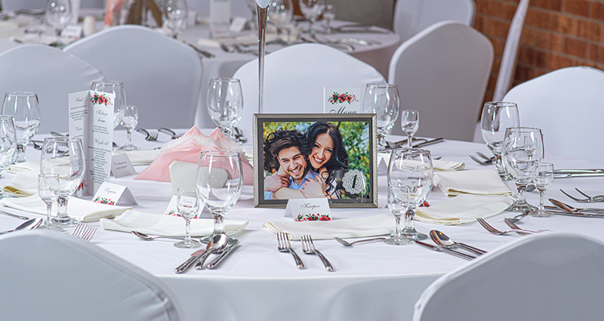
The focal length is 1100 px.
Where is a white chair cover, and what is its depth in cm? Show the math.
Pixel: (301, 80)
Edge pixels: (244, 94), (372, 66)
Span in the image = √((372 - 244)² + (94 - 66)²) = 131 px
True span ≈ 42.8 cm
Depth = focal length · true span / span in the image = 1100 · 42.8 / 131 = 359.4 cm
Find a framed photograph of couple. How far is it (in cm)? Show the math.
Pixel: (314, 159)
Edge pixels: (254, 156), (376, 162)
Span in the image = √((376 - 254)² + (162 - 156)²) = 122 px
True span ≈ 26.8 cm
Depth = focal length · true span / span in the image = 1100 · 26.8 / 122 = 241.6 cm
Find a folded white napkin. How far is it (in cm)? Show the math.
Pixel: (167, 225)
Edge pixels: (100, 222), (247, 225)
Span in the image = √((247 - 100)² + (225 - 222)²) = 147 px
True span ≈ 30.0 cm
Depth = focal length · true span / span in the image = 1100 · 30.0 / 147 = 224.5 cm
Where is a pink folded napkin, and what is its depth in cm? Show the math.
Pixel: (193, 153)
Edge pixels: (134, 177), (241, 149)
Span in the image = √((241 - 134)² + (177 - 149)²) = 111 px
True span ≈ 25.8 cm
Depth = focal length · true span / span in the image = 1100 · 25.8 / 111 = 255.7 cm
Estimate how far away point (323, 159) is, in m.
2.381
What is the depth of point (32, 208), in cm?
233.3
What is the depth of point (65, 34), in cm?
482.5
